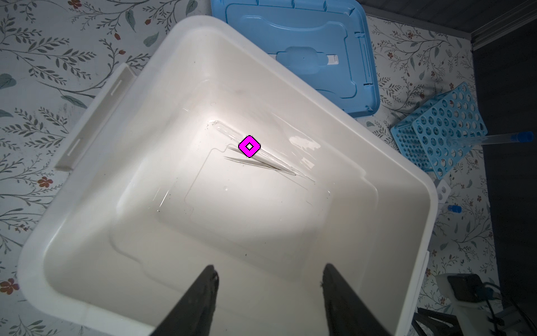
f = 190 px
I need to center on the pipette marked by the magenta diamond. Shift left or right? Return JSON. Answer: {"value": "left"}
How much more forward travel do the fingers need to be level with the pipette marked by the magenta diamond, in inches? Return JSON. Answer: {"value_in": 10.2}
